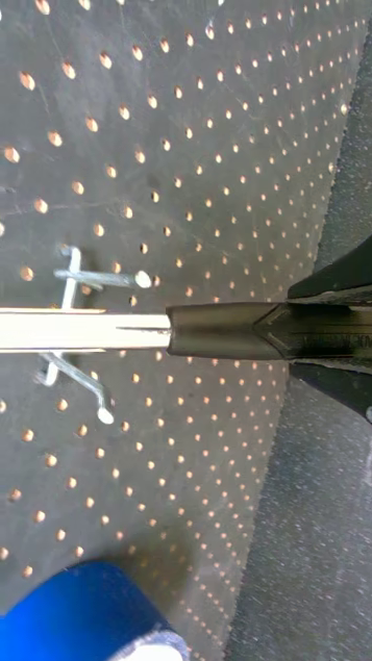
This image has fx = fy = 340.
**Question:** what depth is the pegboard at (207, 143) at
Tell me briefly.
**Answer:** It's 18.4 cm away.

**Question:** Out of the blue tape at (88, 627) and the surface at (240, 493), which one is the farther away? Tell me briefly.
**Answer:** That's the surface at (240, 493).

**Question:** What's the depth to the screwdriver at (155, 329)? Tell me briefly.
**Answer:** It's roughly 8.5 cm from the lens.

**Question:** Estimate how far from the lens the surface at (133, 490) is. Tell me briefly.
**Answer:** Looks like 19.3 cm.

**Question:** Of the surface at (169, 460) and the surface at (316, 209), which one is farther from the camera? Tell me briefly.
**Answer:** That would be the surface at (316, 209).

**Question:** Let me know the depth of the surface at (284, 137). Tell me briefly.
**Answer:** Roughly 23.8 cm.

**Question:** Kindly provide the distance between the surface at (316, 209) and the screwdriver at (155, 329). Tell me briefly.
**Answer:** Looks like 26.1 cm.

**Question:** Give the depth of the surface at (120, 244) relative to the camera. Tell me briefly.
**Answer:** 15.6 cm.

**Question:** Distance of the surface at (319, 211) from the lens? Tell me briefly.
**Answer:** Looks like 29.8 cm.

